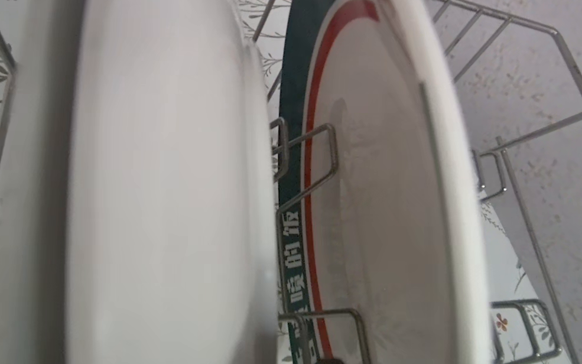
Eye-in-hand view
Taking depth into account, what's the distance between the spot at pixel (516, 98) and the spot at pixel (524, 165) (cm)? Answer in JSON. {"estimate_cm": 6.1}
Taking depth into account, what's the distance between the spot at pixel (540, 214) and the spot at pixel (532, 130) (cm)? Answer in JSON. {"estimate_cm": 7.5}
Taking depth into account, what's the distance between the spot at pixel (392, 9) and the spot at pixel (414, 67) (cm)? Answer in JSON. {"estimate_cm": 1.6}
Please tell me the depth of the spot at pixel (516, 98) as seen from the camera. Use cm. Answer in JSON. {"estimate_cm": 39.8}
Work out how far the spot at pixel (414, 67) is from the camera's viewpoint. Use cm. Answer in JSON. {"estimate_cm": 7.2}
